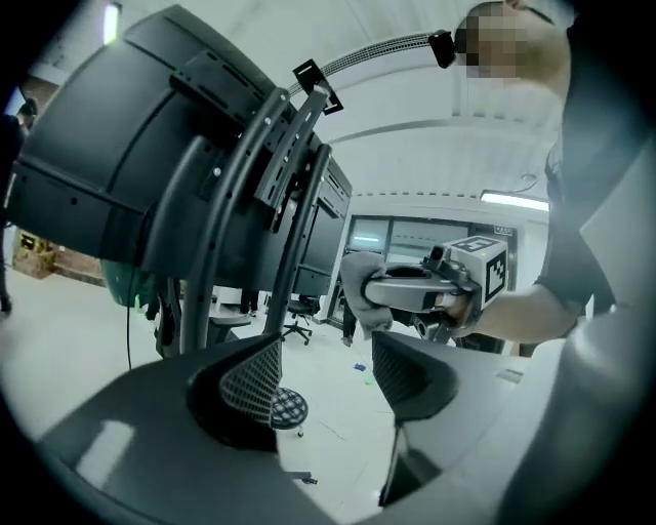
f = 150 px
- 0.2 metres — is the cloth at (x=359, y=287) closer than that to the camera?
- Yes.
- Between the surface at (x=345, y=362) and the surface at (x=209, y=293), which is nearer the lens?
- The surface at (x=209, y=293).
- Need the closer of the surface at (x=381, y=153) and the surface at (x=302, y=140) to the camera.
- The surface at (x=302, y=140).
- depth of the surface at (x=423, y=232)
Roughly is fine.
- 3.0 metres.
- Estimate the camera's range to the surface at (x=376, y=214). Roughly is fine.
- 3.5 metres.
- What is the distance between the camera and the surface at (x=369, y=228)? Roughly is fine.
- 3.7 metres.
